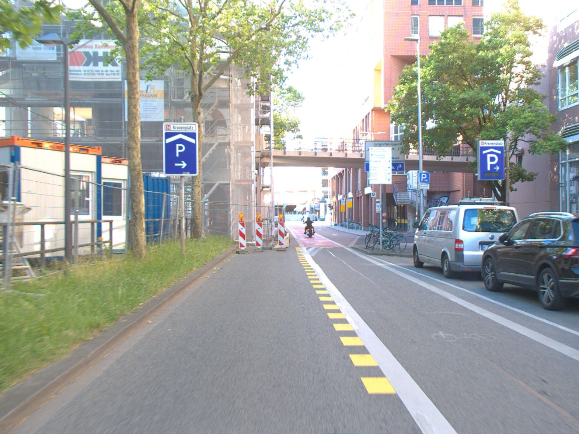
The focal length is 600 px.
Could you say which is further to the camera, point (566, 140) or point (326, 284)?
point (566, 140)

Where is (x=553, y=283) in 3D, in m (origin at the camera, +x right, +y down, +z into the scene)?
(4.58, 1.10, 10.13)

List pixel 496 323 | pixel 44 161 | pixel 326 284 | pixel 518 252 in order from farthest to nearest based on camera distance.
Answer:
pixel 44 161 > pixel 326 284 > pixel 518 252 > pixel 496 323

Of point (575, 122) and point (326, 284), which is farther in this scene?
point (575, 122)

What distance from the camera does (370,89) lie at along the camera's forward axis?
186 ft

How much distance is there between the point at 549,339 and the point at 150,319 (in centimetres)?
557

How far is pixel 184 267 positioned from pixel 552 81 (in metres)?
21.7

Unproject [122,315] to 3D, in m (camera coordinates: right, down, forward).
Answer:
(-2.33, 1.32, 8.44)

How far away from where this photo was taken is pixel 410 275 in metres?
15.9

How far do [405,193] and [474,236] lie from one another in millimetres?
39822

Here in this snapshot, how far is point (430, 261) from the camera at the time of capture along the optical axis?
1747 centimetres

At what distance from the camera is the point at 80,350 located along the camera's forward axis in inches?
256

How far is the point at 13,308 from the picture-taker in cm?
773

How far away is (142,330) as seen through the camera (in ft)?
26.6

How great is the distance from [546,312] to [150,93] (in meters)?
25.7

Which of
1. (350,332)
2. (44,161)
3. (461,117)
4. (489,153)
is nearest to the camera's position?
(350,332)

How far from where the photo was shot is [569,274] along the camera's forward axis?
969cm

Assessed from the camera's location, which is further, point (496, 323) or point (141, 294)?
point (141, 294)

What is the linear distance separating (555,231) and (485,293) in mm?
2341

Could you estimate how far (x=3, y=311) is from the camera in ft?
23.6

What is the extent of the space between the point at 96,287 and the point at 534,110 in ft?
66.9

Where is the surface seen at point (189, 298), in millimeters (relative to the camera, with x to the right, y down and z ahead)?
(-1901, 1474, 11407)

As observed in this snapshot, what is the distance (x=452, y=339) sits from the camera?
24.7 feet
